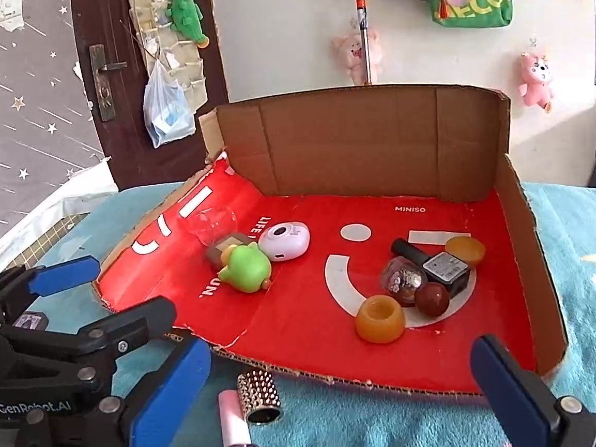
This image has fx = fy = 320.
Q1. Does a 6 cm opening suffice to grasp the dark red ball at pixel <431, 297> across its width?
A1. yes

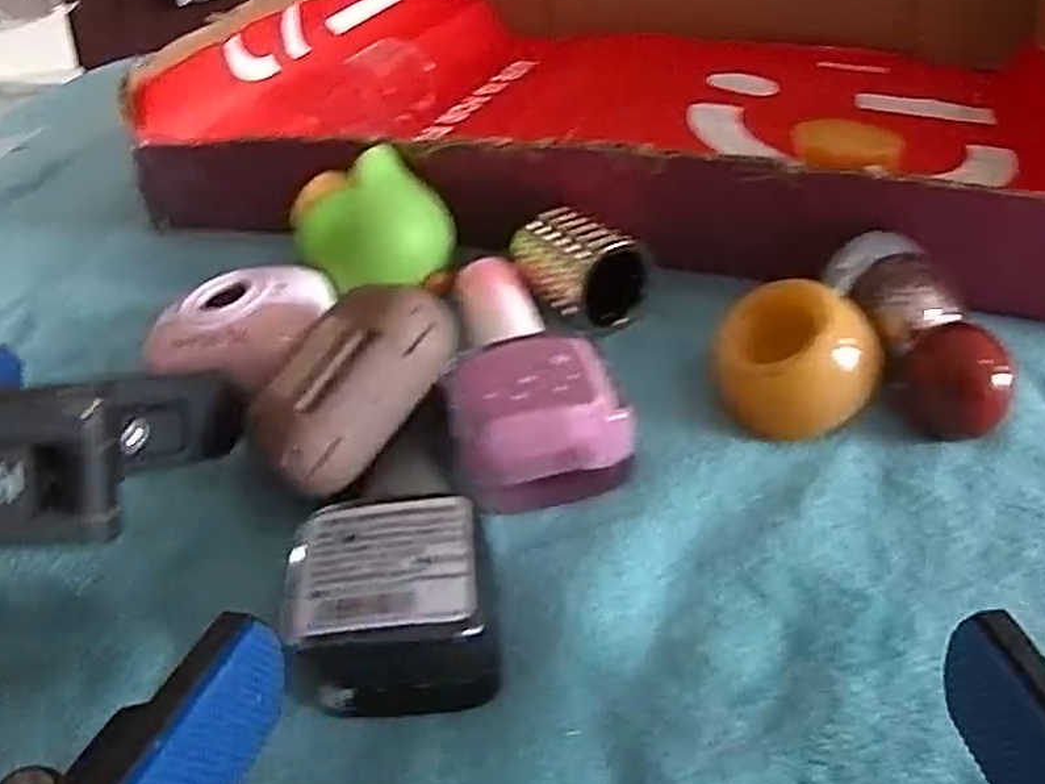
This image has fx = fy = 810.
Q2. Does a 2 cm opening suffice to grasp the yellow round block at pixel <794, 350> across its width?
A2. no

